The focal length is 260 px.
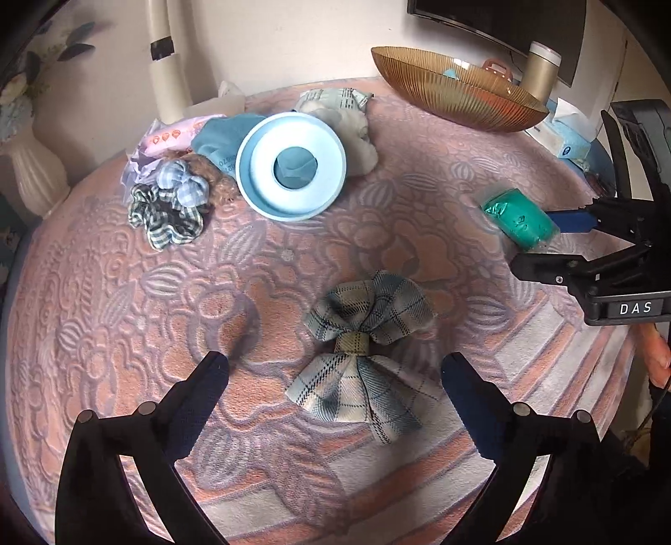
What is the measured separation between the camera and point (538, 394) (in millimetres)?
100

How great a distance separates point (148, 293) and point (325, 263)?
0.11 m

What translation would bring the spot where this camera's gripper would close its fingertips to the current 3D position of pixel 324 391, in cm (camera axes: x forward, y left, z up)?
(-2.8, 0.3, -1.2)

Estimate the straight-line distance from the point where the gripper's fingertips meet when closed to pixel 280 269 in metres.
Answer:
0.05

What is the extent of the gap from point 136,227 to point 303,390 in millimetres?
180

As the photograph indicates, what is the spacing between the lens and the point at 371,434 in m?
0.10

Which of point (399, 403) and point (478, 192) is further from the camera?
point (478, 192)

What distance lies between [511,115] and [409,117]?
0.12m

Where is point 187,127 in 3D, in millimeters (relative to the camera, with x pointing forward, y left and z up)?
(141, 105, 111)

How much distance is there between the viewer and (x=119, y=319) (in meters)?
0.12

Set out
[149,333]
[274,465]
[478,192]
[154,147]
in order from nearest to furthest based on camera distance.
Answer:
[274,465]
[149,333]
[154,147]
[478,192]

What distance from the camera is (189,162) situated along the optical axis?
14.2 centimetres

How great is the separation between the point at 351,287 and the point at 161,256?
0.426 feet

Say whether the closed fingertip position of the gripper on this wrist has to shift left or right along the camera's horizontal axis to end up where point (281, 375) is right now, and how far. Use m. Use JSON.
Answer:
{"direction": "left", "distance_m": 0.023}

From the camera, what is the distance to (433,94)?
21.2 cm

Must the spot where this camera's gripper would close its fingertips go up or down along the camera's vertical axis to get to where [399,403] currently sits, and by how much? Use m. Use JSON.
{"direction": "down", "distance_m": 0.019}

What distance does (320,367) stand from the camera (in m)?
0.11

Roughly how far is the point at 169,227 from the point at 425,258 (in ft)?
0.53

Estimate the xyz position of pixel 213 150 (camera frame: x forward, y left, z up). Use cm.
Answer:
(14.3, 7.9, 8.6)

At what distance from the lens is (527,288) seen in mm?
137

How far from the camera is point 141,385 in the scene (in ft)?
0.34

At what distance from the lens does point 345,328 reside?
0.368 ft

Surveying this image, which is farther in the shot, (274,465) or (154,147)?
(154,147)

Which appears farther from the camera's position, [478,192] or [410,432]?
[478,192]

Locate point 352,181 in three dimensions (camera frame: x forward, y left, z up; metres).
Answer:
(0.185, -0.015, 0.075)

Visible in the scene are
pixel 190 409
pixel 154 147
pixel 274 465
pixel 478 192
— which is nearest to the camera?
pixel 190 409

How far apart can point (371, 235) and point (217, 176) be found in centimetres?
11.0
